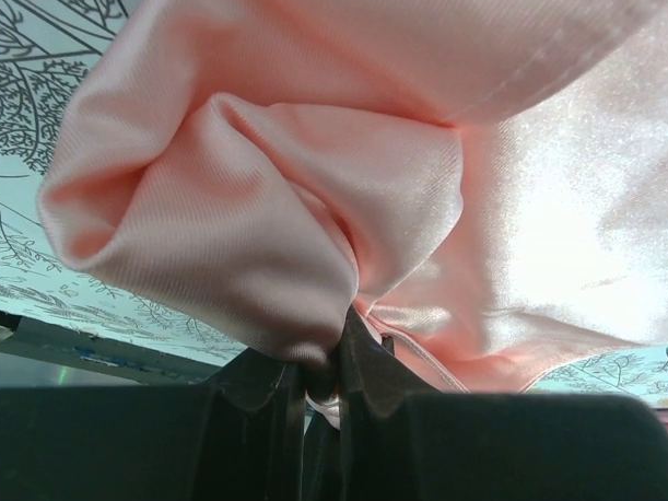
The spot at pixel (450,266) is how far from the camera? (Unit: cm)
The spot at pixel (450,266) appears at a camera distance of 14.7 centimetres.
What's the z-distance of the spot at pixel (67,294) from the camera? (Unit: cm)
The range from the camera to the spot at pixel (67,294) is 19.3 centimetres.
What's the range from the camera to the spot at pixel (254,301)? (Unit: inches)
Relative to the camera, the spot at pixel (254,301) sits at a depth of 4.0 inches.
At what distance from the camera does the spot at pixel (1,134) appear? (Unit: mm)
From where the picture was taken, the spot at pixel (1,134) is about 99 millimetres away.
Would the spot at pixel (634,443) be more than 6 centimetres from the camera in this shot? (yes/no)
no
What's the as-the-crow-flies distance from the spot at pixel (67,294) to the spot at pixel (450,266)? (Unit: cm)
From the spot at pixel (67,294) to the spot at pixel (450,266) it is 16.9 centimetres.
